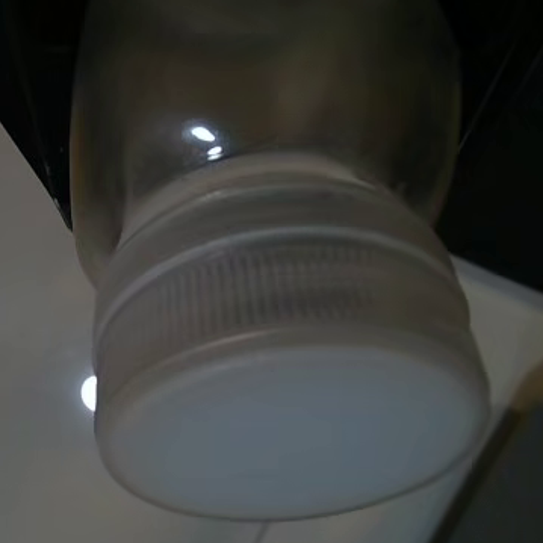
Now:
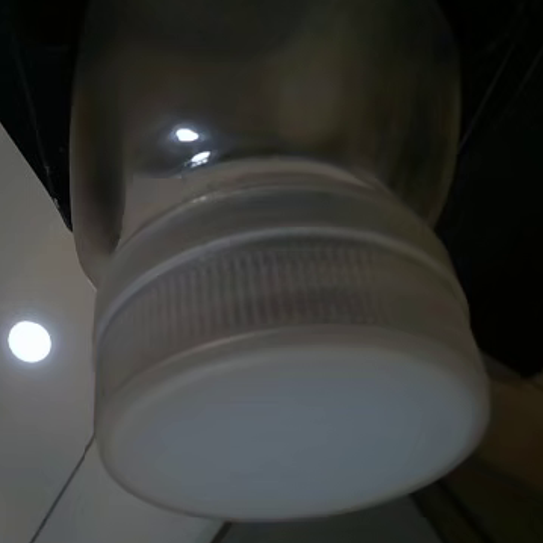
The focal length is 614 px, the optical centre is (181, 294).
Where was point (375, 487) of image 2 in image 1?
on the gripper
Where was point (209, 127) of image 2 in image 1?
moved
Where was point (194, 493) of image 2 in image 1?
on the gripper
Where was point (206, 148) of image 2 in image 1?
moved
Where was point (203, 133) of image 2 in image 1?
moved
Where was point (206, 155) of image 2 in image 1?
moved
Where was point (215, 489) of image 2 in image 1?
on the gripper
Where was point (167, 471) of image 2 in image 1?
on the gripper
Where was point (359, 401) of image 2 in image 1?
on the gripper
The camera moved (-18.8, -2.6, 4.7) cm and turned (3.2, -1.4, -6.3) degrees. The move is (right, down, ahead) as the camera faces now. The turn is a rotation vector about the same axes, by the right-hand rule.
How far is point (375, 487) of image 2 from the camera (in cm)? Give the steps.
Match in image 1: it moves with the camera, so can't triangulate
Estimated depth ~ 7.6 cm
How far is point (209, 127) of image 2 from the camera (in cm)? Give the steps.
Match in image 1: it moved, so can't triangulate
Estimated depth ~ 6.8 cm
